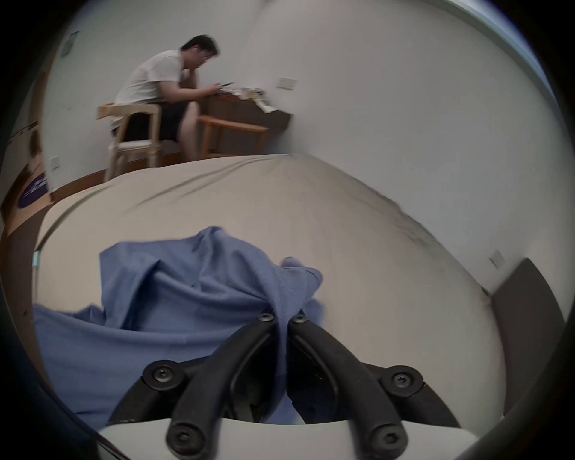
Q: Range to the spot at pixel <270, 124>? Report lengths in centimeters. Tell me briefly.
A: Approximately 104.4 cm.
Q: Give an estimate of the distance between the spot at pixel <267, 341> and the spot at pixel <324, 239>. Report lengths in centimeters. Tell me briefly.
A: Close to 38.9 cm.
Q: Depth reading at the spot at pixel <373, 257>? Report lengths in centimeters. Tell me briefly.
A: About 46.0 cm.
Q: Depth to the spot at pixel <324, 239>, please. Report lengths in centimeters. Answer in a sentence.
A: The spot at pixel <324, 239> sits about 44.3 cm away.
